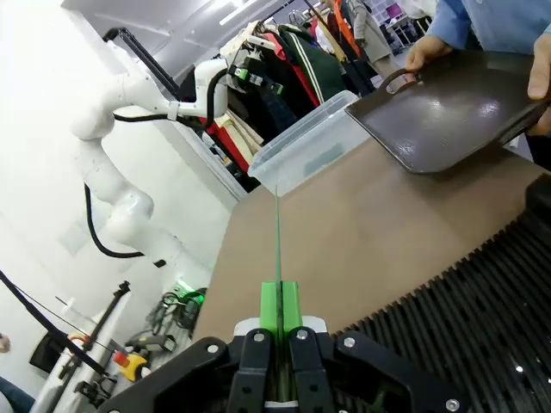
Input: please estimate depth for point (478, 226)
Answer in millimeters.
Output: about 294 mm
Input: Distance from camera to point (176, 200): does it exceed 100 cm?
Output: yes
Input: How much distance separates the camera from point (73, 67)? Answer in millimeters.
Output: about 1619 mm
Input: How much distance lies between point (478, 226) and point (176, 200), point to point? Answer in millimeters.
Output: about 1968 mm
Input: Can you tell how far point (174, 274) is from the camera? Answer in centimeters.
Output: about 94.4 cm
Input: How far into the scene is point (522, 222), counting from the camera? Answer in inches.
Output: about 9.2 in
